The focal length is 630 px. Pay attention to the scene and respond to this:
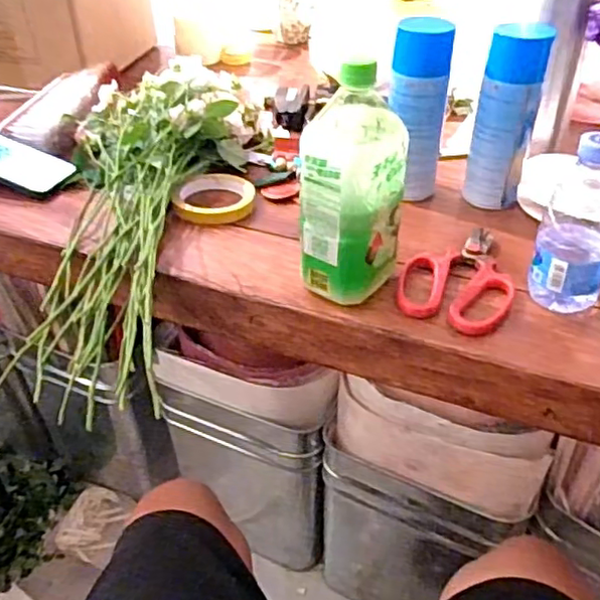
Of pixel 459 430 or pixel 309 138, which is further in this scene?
pixel 459 430

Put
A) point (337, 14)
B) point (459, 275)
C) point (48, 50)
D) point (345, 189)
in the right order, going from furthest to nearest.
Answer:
point (337, 14)
point (48, 50)
point (459, 275)
point (345, 189)

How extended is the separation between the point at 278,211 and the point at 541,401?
360 mm

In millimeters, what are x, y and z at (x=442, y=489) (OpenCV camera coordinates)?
(185, 247, 812)

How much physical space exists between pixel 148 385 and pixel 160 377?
0.550 ft

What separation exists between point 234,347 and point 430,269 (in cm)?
36.8

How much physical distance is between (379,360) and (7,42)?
85.1 centimetres

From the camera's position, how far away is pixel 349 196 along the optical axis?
1.707 ft

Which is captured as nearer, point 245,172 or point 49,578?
point 245,172

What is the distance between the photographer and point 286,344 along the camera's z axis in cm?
63.6

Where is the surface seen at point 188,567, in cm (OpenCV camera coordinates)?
(-12.6, 30.3, 71.0)

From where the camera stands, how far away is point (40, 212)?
2.372 feet

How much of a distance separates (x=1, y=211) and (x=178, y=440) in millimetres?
590

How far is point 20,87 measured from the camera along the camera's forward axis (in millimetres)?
1070

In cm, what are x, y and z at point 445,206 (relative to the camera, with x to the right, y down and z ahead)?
(17.9, -11.5, 77.0)

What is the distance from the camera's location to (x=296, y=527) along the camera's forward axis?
110.3cm

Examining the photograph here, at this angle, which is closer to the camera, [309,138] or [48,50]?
[309,138]

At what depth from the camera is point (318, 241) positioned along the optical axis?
1.853 feet

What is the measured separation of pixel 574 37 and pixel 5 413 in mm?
1369

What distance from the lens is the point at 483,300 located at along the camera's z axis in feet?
1.97

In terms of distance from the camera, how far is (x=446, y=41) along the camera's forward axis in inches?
25.93

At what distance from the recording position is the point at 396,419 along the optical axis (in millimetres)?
793

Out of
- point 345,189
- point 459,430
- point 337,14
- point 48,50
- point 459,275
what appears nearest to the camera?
point 345,189
